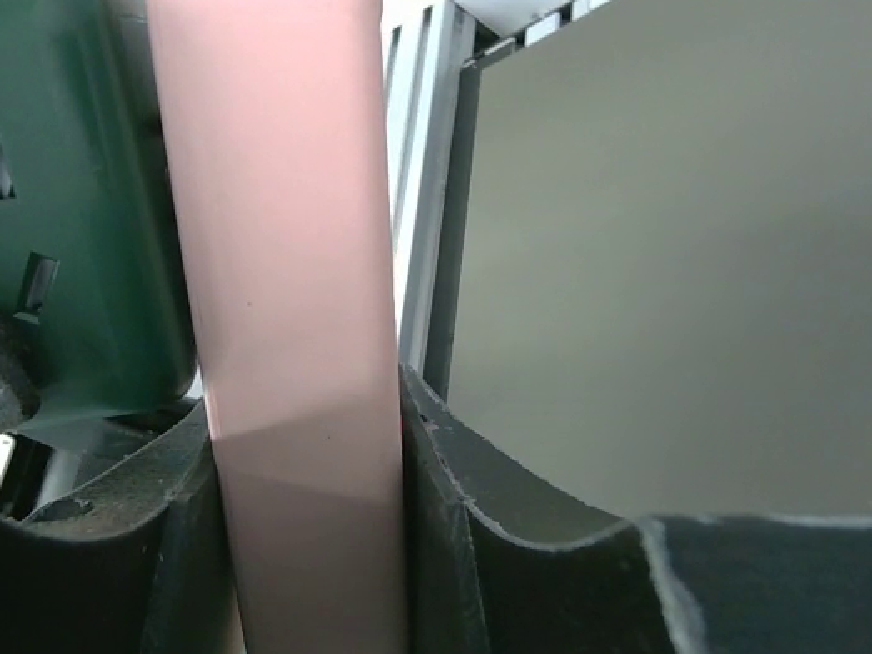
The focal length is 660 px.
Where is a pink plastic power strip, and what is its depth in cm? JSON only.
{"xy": [267, 40], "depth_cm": 7.5}
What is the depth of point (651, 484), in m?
0.20
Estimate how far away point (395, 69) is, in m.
0.41
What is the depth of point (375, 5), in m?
0.08
